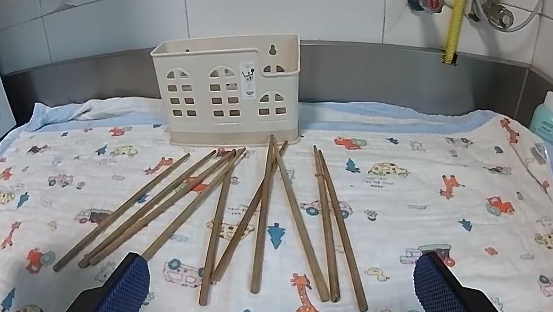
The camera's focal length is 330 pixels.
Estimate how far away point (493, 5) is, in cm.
39.7
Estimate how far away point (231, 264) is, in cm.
29.6
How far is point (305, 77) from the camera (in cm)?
53.3
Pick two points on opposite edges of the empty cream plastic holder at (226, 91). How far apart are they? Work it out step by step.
True span ≈ 15.4 cm
Opposite edges: (225, 37), (230, 144)
Apparent span = √((230 − 225)² + (144 − 37)²) = 107 px
